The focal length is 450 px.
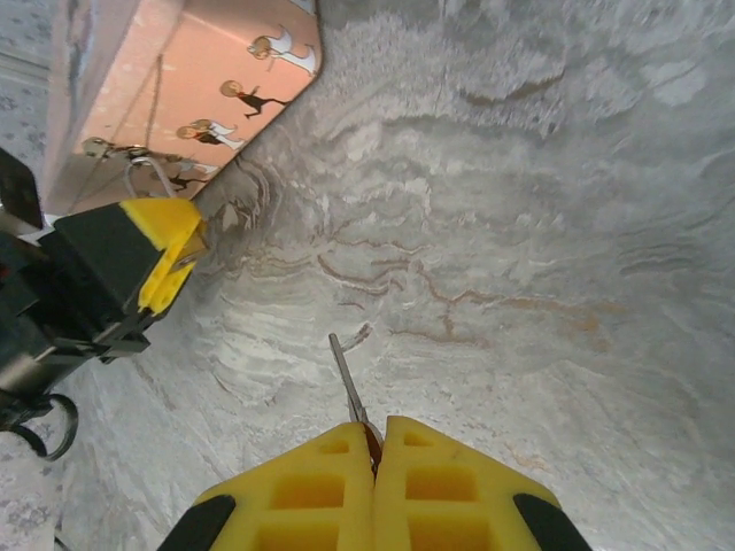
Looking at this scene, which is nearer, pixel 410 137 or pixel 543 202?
pixel 543 202

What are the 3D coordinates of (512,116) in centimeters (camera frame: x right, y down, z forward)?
(5.0, -5.6, 15.6)

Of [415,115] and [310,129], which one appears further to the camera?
[310,129]

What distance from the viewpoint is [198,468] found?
1.046 feet

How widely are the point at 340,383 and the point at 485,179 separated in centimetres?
11.4

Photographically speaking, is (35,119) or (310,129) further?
(35,119)

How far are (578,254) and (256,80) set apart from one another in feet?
0.59

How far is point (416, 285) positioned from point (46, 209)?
25.8cm

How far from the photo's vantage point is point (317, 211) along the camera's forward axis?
233mm

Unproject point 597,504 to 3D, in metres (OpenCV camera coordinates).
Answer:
(0.066, 0.066, 0.129)

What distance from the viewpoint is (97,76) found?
223mm

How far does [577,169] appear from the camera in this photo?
0.454ft

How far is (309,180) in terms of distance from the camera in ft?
0.79

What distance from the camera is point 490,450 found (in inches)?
6.07

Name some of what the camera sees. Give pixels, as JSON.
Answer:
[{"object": "key", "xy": [348, 386]}]

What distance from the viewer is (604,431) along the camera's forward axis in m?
0.13

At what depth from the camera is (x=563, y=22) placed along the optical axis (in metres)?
0.14

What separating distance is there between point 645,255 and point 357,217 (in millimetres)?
122
